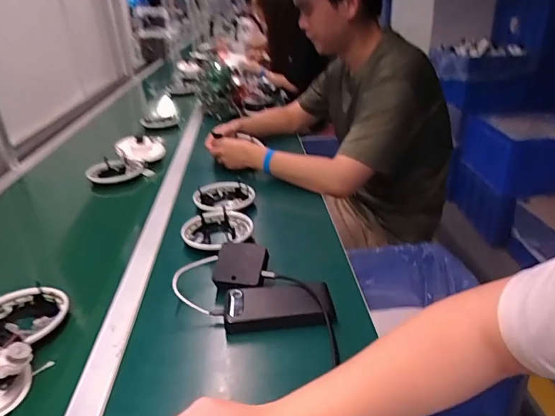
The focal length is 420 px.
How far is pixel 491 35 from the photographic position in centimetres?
228.3

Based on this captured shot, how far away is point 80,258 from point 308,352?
1351mm

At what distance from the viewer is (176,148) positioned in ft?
5.174

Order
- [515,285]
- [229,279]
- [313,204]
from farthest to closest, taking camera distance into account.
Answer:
[313,204] → [229,279] → [515,285]

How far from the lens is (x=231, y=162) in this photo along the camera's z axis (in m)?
1.128

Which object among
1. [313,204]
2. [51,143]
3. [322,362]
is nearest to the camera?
[322,362]

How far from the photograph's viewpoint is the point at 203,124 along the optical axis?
1.643 metres

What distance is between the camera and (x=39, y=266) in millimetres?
1582

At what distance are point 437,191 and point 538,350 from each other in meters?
0.850

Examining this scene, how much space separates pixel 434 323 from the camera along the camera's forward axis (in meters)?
0.390

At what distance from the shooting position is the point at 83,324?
1.685 metres

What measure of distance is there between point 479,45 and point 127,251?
2.146 metres

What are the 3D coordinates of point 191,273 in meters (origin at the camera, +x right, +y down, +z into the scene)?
(-0.141, 0.109, 0.703)

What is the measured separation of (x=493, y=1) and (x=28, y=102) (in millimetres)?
2331

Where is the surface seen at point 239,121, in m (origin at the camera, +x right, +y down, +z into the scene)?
(-0.114, -0.265, 1.292)

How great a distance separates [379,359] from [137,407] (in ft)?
0.980

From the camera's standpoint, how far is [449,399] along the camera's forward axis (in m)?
0.404

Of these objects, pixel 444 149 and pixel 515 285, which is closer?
pixel 515 285

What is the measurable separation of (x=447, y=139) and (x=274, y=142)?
1.932 ft

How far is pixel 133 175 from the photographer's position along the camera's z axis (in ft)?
3.661

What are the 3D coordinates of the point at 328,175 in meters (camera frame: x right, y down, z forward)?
(0.121, -0.077, 0.989)

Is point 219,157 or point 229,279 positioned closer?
point 229,279

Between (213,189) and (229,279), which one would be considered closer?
(229,279)
